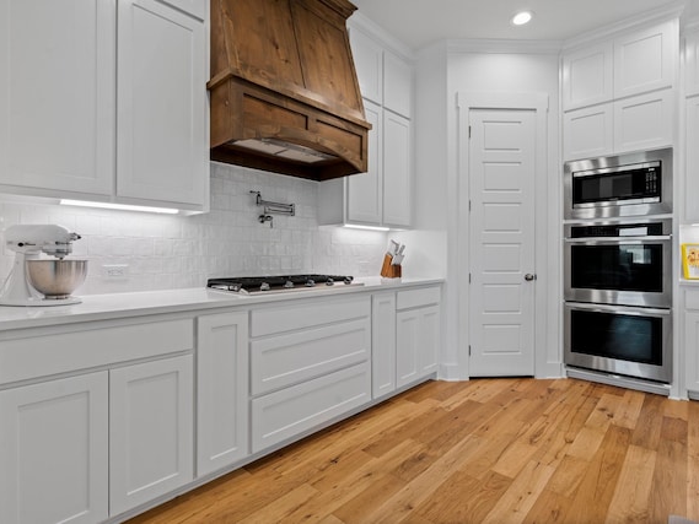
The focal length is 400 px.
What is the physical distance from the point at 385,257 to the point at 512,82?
195cm

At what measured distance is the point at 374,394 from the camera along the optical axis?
2.84 metres

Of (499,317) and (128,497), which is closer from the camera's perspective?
(128,497)

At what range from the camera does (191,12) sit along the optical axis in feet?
7.01

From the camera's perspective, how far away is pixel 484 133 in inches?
139

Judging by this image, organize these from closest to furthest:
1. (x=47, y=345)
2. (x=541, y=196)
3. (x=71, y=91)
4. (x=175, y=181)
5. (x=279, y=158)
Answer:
(x=47, y=345)
(x=71, y=91)
(x=175, y=181)
(x=279, y=158)
(x=541, y=196)

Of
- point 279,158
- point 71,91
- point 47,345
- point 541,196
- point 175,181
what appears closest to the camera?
point 47,345

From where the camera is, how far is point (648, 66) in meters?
3.17

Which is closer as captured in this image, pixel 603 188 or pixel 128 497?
pixel 128 497

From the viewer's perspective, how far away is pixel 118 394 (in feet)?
5.29

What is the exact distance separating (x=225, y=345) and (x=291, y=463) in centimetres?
78

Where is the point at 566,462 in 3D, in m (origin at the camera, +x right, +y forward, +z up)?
(1.19, 2.16, -1.10)

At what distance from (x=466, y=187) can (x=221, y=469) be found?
9.30 ft

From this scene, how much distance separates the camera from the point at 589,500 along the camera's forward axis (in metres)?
1.83

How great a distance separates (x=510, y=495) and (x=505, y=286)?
199cm

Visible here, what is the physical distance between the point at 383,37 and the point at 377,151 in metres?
0.99

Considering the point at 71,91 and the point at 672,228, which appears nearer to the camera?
the point at 71,91

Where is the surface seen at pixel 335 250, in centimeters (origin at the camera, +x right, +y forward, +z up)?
(-11, 342, 9)

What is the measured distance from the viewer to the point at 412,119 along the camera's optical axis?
3749 mm

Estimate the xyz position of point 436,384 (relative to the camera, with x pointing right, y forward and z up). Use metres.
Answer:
(0.76, 3.45, -1.06)

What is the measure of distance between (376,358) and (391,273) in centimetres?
78

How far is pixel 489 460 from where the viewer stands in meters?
2.19

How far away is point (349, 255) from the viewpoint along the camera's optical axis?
355 cm
